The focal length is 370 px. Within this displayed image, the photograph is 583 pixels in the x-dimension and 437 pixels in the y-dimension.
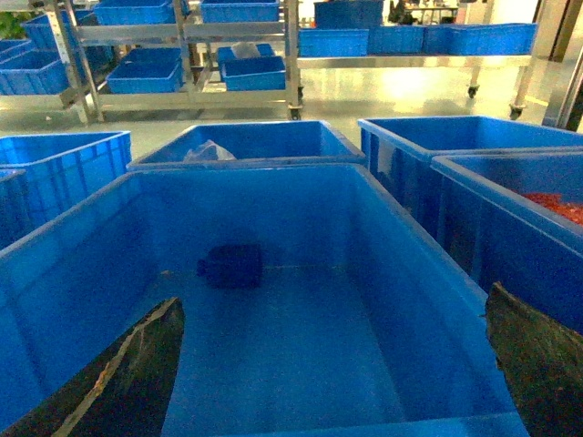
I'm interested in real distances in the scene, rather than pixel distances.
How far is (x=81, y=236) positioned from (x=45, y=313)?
0.273 feet

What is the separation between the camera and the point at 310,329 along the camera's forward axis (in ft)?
1.41

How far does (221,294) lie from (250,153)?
550mm

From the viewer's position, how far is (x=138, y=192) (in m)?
0.49

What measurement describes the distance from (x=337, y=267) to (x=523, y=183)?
299 millimetres

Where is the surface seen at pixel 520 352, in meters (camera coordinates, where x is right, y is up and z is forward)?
(0.052, -0.030, 0.085)

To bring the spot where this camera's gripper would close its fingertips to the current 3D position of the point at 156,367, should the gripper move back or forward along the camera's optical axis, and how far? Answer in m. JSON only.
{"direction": "back", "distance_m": 0.021}

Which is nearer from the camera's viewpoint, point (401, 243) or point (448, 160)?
point (401, 243)

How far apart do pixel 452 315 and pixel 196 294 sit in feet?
1.20

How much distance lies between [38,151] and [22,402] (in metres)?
0.87

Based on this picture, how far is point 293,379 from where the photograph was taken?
0.37m

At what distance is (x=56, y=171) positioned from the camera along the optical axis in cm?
63.4

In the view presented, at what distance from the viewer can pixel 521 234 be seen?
340mm

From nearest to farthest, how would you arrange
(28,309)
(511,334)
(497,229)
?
(511,334) < (28,309) < (497,229)

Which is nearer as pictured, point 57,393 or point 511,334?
point 57,393

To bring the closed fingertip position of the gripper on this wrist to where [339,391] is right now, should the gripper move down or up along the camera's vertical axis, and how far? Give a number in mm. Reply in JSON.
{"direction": "down", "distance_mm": 137}

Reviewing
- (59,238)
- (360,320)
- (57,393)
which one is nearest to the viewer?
(57,393)

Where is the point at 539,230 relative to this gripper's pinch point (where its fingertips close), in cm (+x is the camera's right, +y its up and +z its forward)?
(18.9, 1.9, 19.9)

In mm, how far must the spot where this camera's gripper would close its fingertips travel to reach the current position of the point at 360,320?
357

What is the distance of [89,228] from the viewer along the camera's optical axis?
37.0cm

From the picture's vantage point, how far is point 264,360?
1.286 ft

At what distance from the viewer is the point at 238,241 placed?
544 millimetres

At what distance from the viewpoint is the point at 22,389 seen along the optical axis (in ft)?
0.91

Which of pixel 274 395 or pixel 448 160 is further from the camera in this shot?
pixel 448 160

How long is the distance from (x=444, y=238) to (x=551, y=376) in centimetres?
45.5

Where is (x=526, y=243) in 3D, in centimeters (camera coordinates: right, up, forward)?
(20.7, -1.6, 33.3)

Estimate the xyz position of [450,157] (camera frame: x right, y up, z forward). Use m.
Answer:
(0.214, 0.097, 0.519)
